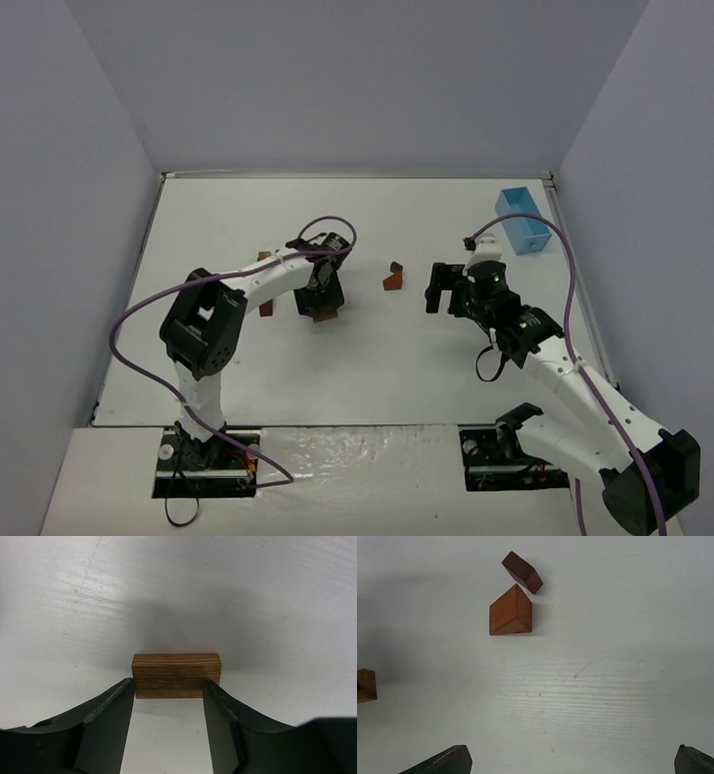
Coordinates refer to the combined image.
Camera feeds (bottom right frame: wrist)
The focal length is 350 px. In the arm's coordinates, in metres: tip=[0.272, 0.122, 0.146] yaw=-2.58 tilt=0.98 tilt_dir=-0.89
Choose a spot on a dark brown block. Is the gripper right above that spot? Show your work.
Dark brown block: at (522, 572)
Going straight down, the gripper lands at: (603, 749)
Offset right in the picture ≈ -0.063 m
Offset up in the picture ≈ 0.150 m
Picture right, in the arm's axes = (cos(yaw), sin(yaw)) = (cos(-2.58), sin(-2.58)) = (-0.846, -0.533)
Picture up, in the arm's axes = (-sin(yaw), cos(yaw)) = (0.533, -0.846)
Move = offset right × picture right + offset up × picture up = -0.063 × (-0.846, -0.533) + 0.150 × (0.533, -0.846) = (0.133, -0.093) m
Target = tip + move = (0.272, 0.122) + (0.133, -0.093) = (0.405, 0.029) m
Distance to move = √(0.133² + (-0.093)²) = 0.162 m
Lined up (within 0.02 m)? 0.162 ≥ 0.02, so no
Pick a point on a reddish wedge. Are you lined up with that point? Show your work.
Reddish wedge: at (510, 610)
Going straight down, the gripper lands at: (603, 749)
Offset right in the picture ≈ -0.073 m
Offset up in the picture ≈ 0.115 m
Picture right, in the arm's axes = (cos(yaw), sin(yaw)) = (cos(-2.58), sin(-2.58)) = (-0.846, -0.533)
Picture up, in the arm's axes = (-sin(yaw), cos(yaw)) = (0.533, -0.846)
Move = offset right × picture right + offset up × picture up = -0.073 × (-0.846, -0.533) + 0.115 × (0.533, -0.846) = (0.123, -0.058) m
Target = tip + move = (0.272, 0.122) + (0.123, -0.058) = (0.395, 0.064) m
Distance to move = √(0.123² + (-0.058)²) = 0.136 m
Lined up (within 0.02 m)? 0.136 ≥ 0.02, so no
